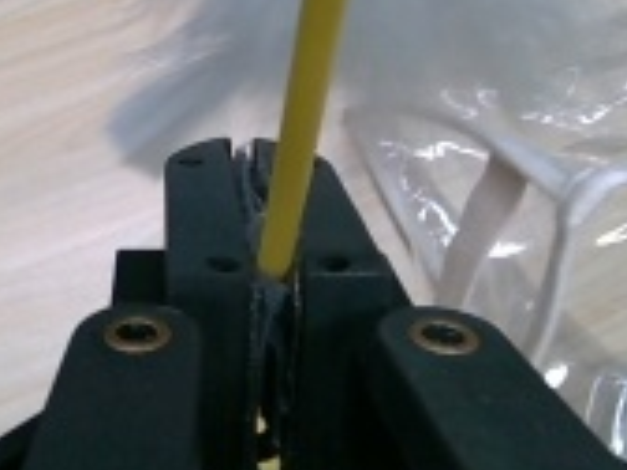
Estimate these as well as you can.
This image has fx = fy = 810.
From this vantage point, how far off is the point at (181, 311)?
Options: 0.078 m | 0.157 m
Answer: 0.078 m
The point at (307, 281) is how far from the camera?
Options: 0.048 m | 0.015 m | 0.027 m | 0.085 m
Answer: 0.085 m
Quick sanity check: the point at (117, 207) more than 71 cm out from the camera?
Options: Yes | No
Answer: No
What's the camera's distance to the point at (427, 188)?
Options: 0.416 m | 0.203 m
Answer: 0.416 m
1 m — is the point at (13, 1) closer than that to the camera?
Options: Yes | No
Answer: Yes
